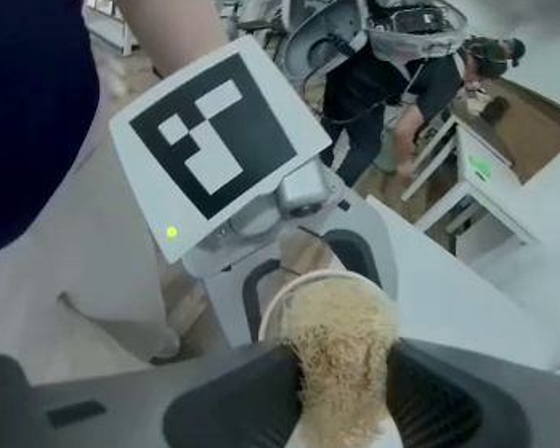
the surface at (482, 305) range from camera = 39.8 centimeters.
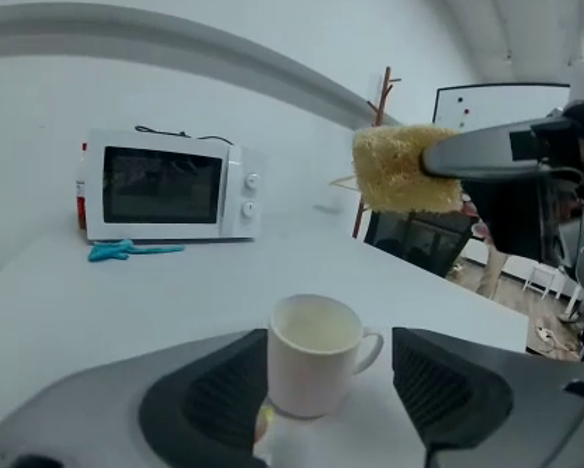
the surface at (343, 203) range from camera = 136.0 centimeters.
